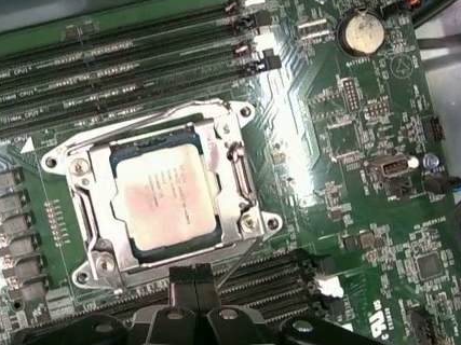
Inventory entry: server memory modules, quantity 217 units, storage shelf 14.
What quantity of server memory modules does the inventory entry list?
The entry lists 217 units of server memory modules.
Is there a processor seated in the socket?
Yes, a processor is seated in the socket inside a metal frame.
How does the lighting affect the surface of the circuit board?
Bright light leaves a strong glare on part of the board to the right of the processor.
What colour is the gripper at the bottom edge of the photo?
Black
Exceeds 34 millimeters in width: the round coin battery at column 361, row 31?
no
